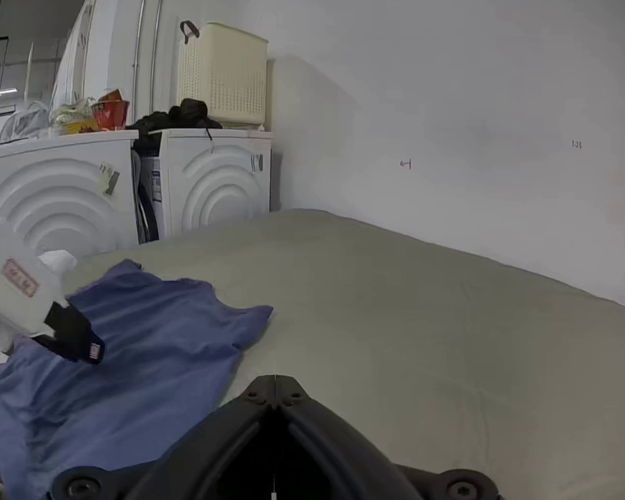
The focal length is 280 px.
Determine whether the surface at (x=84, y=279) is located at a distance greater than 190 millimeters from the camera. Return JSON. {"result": true}
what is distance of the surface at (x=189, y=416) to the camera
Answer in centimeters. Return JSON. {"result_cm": 23.5}
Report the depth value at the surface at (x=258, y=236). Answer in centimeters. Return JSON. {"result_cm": 82.1}
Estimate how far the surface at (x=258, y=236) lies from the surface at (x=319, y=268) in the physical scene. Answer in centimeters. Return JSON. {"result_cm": 27.1}
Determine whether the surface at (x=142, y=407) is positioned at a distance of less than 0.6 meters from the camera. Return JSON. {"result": true}
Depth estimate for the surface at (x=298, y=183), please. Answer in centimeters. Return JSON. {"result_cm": 131.9}
